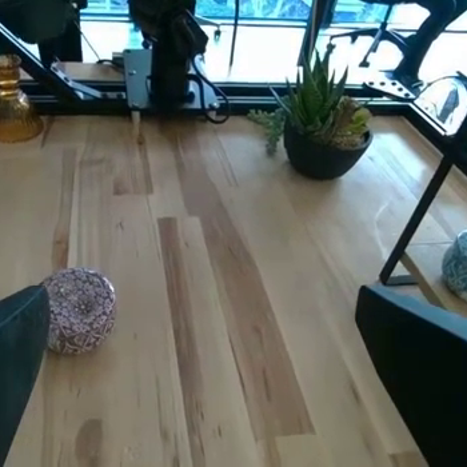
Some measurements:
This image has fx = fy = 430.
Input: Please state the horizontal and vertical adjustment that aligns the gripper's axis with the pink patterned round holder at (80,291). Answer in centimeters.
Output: left 7.9 cm, down 10.3 cm
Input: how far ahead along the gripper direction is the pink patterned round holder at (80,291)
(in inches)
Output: about 7.5 in
